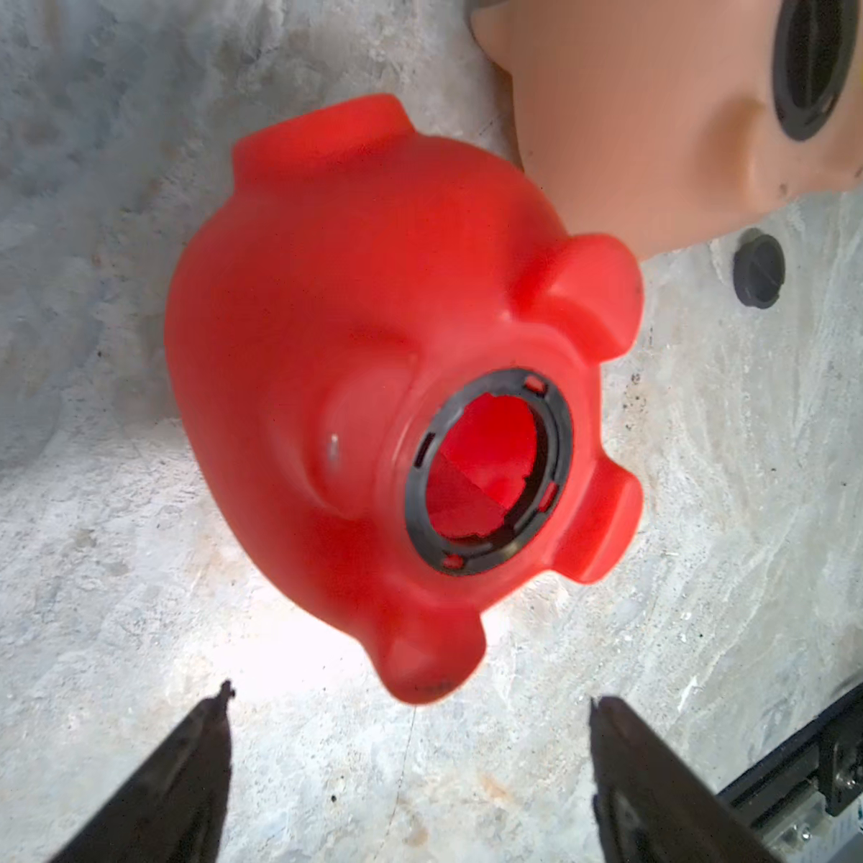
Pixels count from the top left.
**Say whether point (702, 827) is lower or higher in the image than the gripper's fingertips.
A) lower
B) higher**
A

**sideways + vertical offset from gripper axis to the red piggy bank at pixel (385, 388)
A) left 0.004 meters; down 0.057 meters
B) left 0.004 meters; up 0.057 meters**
B

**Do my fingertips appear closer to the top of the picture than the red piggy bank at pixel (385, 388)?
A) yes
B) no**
B

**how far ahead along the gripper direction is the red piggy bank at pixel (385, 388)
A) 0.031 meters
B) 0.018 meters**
B

